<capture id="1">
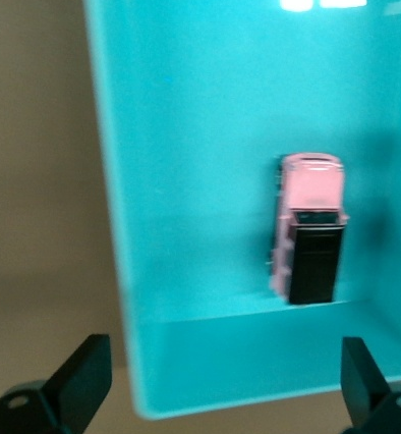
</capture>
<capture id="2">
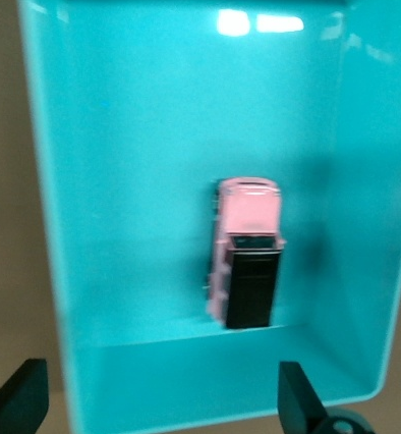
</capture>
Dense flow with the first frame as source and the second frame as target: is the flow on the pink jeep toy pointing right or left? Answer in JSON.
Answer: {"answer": "left"}
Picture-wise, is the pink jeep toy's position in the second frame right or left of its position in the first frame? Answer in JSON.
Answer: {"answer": "left"}
